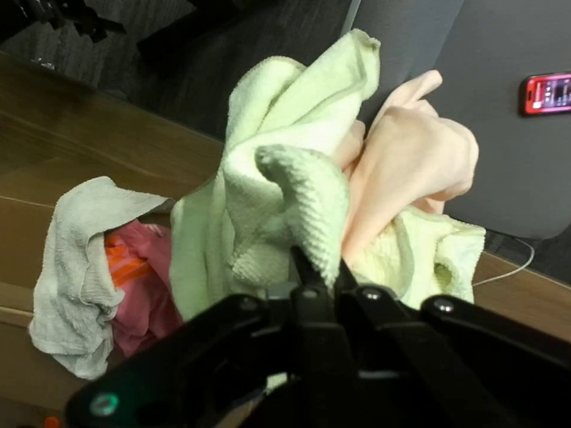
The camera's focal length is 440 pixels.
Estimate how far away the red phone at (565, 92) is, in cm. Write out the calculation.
Physical span: about 7.5 cm
Edge pixels: (564, 73), (567, 112)
Apparent span = sqrt((567 - 564)^2 + (112 - 73)^2) = 39 px
Distance from the camera = focal length * physical span / apparent span = 440 * 7.5 / 39 = 84.6 cm
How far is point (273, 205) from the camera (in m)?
0.158
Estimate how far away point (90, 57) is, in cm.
152.9
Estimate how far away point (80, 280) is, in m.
0.537
